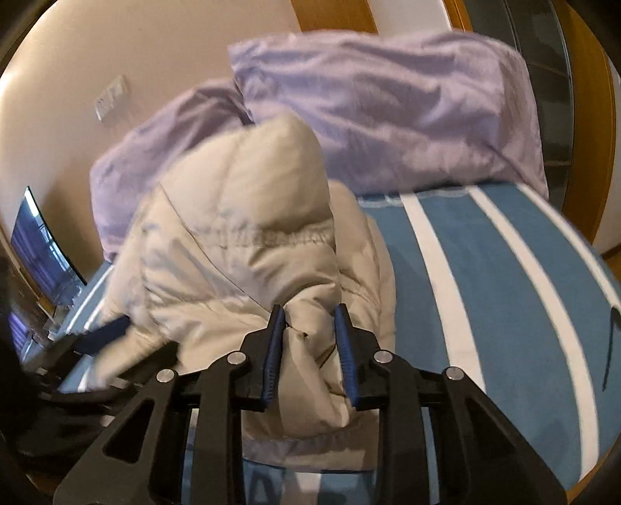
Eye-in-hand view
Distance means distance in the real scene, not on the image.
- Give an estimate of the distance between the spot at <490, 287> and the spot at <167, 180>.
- 33.9 centimeters
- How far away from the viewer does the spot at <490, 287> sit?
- 20.5 centimeters
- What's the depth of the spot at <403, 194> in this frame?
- 39.7 centimeters
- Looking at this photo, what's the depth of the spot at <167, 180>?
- 17.8 centimeters
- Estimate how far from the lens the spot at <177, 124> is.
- 40.1 centimeters
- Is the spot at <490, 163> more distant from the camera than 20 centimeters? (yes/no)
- yes
